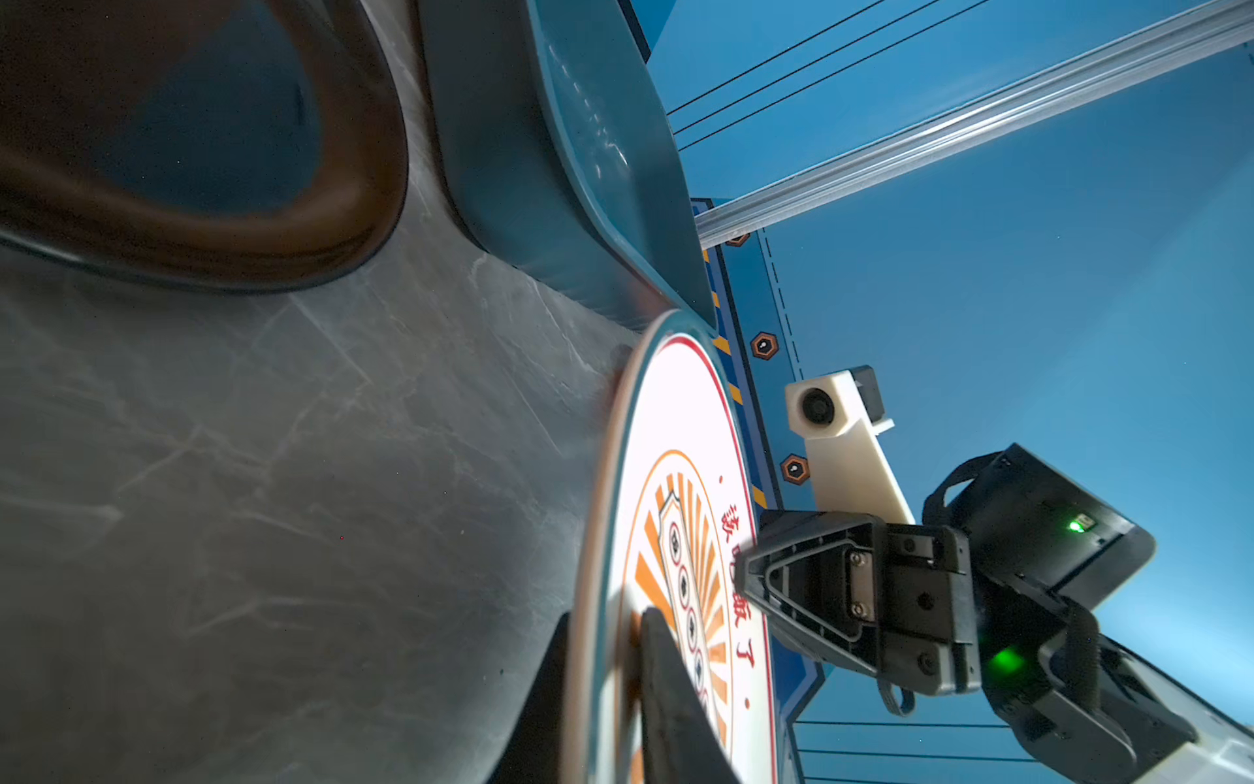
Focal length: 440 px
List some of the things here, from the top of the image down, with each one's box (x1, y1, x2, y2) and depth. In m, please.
blue-gray plastic bin: [418, 0, 715, 329]; 0.172 m
dark brown plate: [0, 0, 408, 291]; 0.127 m

